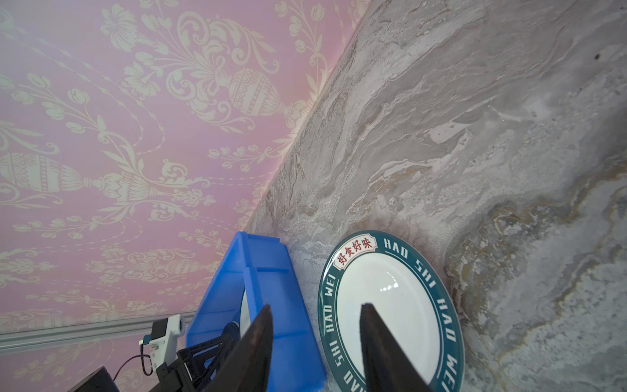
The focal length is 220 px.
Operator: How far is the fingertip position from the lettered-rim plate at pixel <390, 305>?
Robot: The lettered-rim plate at pixel <390, 305> is 7 in away.
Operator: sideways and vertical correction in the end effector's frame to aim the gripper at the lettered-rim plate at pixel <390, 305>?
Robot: The alignment correction needed for the lettered-rim plate at pixel <390, 305> in the gripper's frame is 3 in right and 5 in down.
